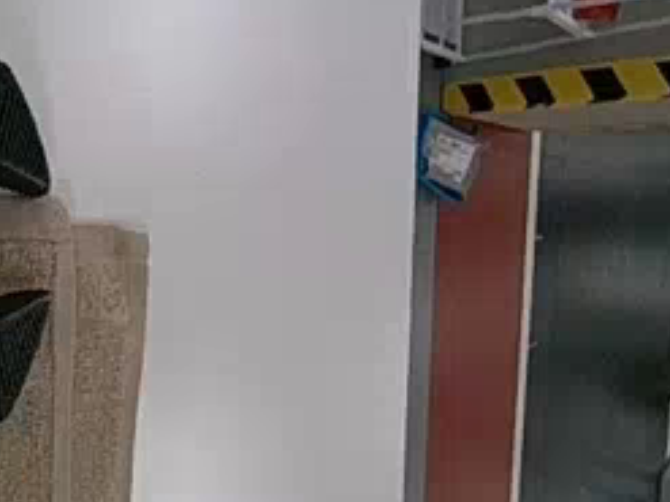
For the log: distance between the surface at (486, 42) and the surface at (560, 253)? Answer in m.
about 1.55 metres
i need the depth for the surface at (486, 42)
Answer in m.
about 1.93 metres
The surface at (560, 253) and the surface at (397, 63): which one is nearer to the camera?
the surface at (397, 63)
